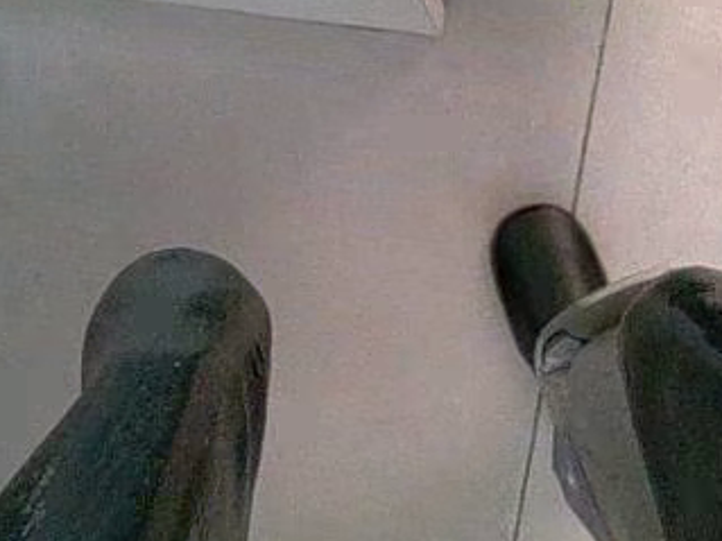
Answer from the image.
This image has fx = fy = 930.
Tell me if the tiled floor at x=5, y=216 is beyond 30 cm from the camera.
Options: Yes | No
Yes
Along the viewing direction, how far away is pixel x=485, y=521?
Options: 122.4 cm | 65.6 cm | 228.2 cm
65.6 cm
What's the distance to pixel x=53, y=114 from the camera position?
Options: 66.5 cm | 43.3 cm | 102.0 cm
66.5 cm
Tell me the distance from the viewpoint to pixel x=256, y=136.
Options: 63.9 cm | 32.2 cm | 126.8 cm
63.9 cm
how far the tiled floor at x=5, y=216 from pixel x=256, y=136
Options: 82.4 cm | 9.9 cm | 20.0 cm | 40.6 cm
20.0 cm
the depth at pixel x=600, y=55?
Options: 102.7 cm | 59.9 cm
59.9 cm
